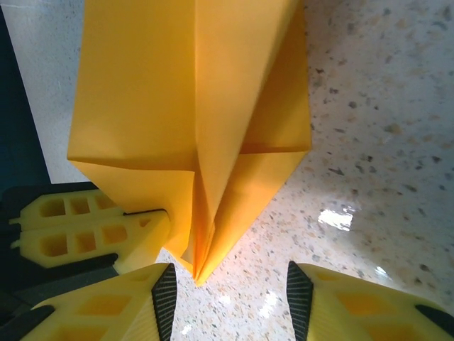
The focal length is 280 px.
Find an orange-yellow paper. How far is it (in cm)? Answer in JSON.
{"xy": [191, 127], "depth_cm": 12.3}
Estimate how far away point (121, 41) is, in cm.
9.9
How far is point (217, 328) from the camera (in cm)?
19.3
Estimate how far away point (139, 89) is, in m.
0.108
